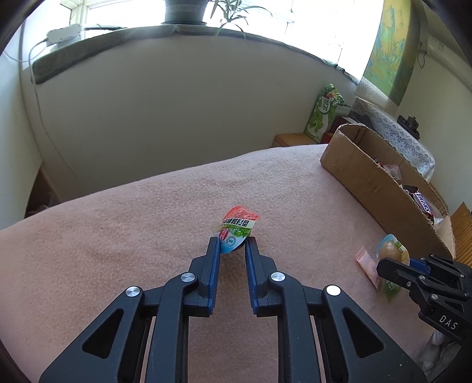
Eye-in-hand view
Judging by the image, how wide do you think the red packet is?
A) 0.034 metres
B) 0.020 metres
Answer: B) 0.020 metres
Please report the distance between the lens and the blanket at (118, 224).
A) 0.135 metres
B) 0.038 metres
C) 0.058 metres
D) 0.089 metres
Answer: A) 0.135 metres
